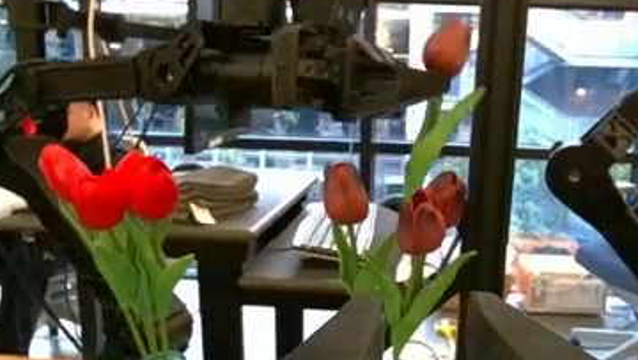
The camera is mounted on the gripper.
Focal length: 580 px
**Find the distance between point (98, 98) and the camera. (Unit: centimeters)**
58.4

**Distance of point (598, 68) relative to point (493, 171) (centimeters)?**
316.2

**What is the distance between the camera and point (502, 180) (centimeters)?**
51.3

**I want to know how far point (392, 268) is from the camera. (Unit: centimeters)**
43.1

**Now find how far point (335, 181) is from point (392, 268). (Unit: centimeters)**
7.9

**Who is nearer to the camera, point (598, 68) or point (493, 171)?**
point (493, 171)

